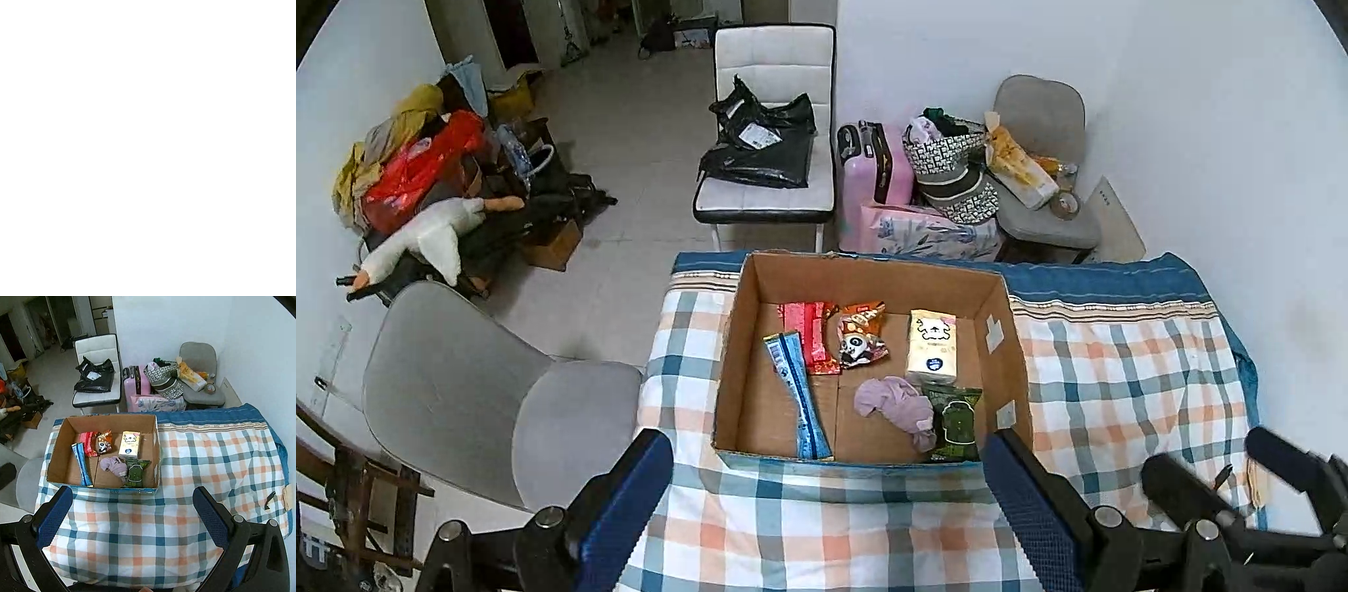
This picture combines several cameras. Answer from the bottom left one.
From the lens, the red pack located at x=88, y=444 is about 53.2 centimetres away.
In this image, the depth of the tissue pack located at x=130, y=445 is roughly 50.4 centimetres.
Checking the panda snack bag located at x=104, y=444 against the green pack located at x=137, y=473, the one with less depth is the green pack.
